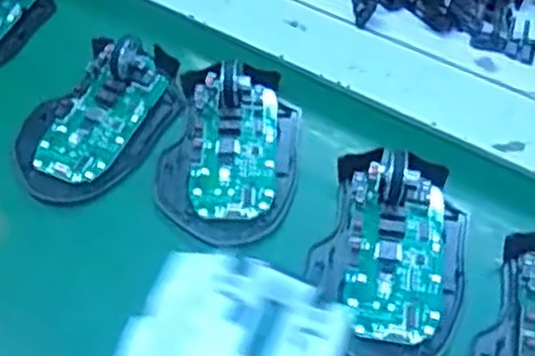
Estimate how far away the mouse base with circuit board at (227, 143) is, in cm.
40.3
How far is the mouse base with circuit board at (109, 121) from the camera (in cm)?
42.0
